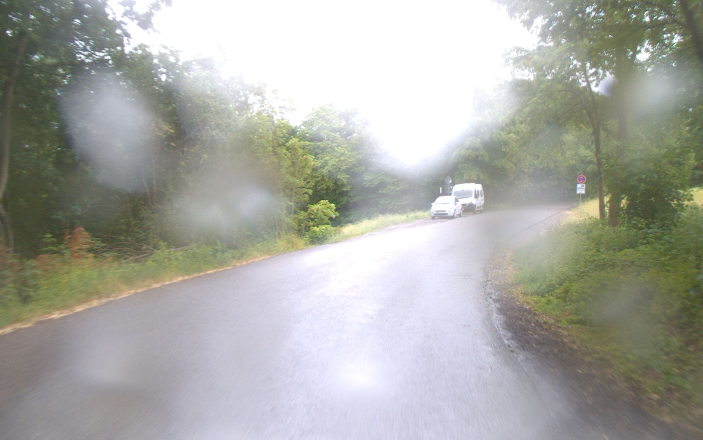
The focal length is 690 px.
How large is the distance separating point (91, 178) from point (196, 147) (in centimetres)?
524

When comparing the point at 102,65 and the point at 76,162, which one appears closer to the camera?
the point at 102,65

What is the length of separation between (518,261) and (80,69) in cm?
1364

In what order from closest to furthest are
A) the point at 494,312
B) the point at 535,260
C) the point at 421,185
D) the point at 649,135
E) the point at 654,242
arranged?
the point at 494,312, the point at 654,242, the point at 649,135, the point at 535,260, the point at 421,185

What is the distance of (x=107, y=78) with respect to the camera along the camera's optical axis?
20565 mm

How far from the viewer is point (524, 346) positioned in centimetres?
795

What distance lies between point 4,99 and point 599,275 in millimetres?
16463

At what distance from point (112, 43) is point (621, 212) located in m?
14.8

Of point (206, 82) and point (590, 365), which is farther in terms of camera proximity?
point (206, 82)

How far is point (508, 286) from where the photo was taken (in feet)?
43.9

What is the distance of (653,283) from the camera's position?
10.0 metres

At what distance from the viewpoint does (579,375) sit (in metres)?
6.60

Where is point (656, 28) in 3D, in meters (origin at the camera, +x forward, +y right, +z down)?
(10.32, 4.61, -2.75)

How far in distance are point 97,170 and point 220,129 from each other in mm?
5029

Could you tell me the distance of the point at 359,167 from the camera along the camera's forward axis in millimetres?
79398

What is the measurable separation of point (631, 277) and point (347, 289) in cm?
476

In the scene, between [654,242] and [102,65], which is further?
[102,65]

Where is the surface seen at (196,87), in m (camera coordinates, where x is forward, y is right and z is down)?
(25.77, -5.79, -4.72)

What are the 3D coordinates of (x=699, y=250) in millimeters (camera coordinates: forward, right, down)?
(11284, 5716, 485)

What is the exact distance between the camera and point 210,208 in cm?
2577

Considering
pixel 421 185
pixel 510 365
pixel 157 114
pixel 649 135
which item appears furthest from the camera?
pixel 421 185

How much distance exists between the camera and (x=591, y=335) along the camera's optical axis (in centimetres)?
893

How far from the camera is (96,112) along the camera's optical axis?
74.3 feet
